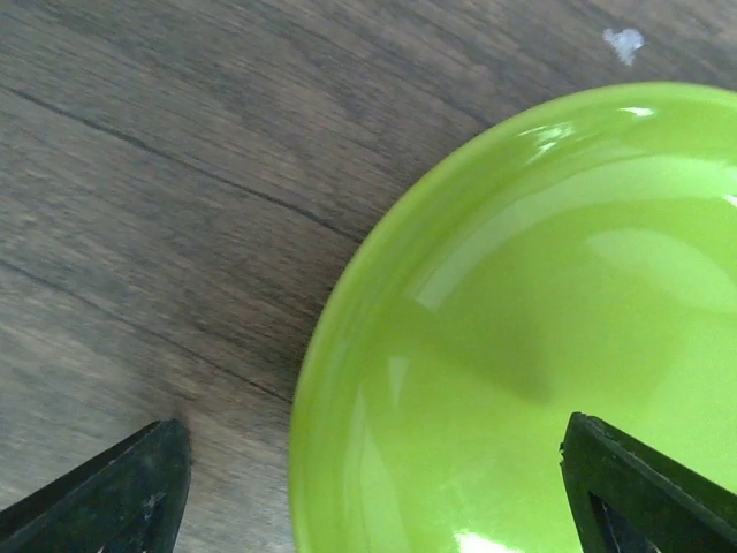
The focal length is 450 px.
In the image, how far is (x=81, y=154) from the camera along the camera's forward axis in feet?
0.290

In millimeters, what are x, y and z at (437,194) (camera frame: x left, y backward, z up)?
(-12, -82, 16)

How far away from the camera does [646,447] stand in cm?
7.3

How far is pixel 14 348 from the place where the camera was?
0.090 m

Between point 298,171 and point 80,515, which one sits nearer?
point 80,515

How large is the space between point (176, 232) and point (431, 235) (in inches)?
2.05

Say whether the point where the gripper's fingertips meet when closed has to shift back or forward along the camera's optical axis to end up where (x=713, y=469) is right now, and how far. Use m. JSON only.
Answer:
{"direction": "forward", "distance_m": 0.018}

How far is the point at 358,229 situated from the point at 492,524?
76 millimetres

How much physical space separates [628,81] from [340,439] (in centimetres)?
10.5

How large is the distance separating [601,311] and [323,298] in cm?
6.3

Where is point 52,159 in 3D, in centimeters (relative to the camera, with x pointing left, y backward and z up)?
(6.3, -8.8, 2.4)

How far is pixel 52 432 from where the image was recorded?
3.65 inches

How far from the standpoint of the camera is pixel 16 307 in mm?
89

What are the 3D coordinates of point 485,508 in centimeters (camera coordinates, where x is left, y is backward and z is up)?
(-2.6, -10.5, -5.3)

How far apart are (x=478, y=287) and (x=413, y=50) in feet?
0.174

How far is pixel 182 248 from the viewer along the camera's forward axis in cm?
9.3

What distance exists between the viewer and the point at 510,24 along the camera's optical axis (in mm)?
99

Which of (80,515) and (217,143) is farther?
(217,143)

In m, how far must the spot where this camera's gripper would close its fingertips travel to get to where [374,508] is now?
0.015

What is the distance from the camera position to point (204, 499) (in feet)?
0.325

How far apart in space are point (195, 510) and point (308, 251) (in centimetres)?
6.3

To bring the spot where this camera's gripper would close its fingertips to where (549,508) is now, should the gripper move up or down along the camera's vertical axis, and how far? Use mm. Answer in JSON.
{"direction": "down", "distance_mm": 20}

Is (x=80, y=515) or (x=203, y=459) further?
(x=203, y=459)

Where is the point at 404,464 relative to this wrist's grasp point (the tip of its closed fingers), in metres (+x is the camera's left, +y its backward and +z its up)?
(-0.006, -0.004, -0.006)

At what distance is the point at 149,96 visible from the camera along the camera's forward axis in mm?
89
